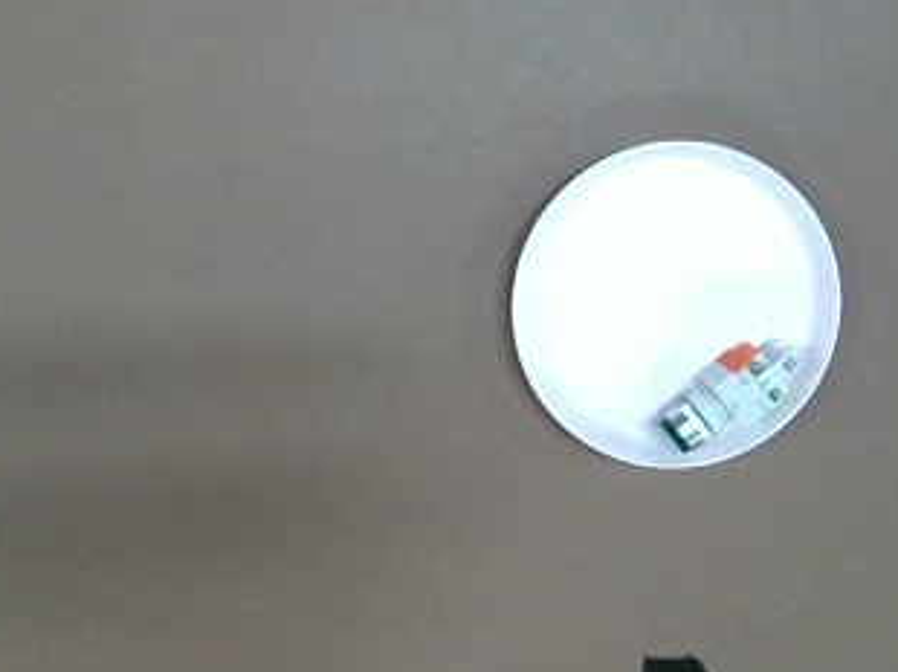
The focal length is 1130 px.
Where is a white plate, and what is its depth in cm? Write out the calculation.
Location: (679, 253)
Endpoints: (514, 305), (838, 305)
Size in the image = 838 - 514 = 324 px
Actual size ≈ 18.3 cm
Distance from the camera = focal length * actual size / size in the image = 1130 * 18.3 / 324 = 63.8 cm
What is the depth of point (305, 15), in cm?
63.0
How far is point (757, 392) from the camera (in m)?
0.620
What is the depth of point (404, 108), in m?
0.635
